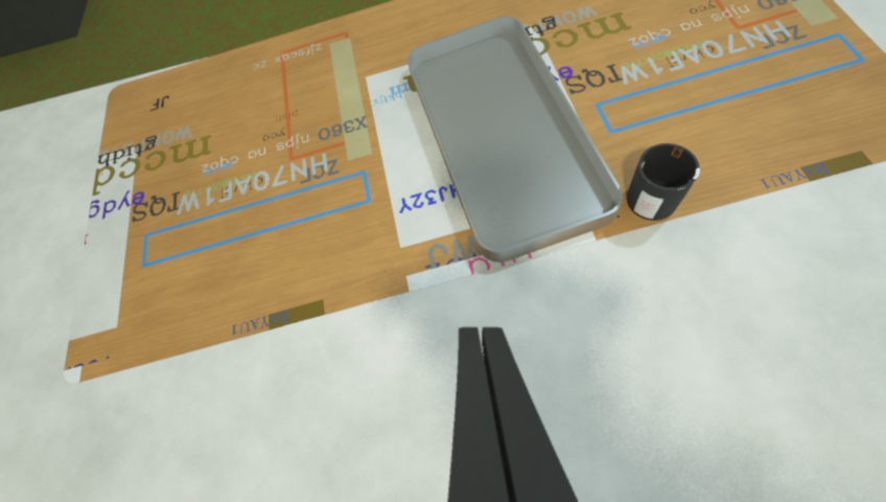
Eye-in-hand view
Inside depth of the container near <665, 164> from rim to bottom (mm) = 37
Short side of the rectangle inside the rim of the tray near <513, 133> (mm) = 100
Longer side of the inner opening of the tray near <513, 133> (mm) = 210
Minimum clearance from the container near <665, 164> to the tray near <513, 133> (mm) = 7
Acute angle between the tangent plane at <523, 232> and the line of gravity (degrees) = 90
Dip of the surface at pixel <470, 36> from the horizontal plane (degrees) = 89
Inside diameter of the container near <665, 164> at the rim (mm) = 32
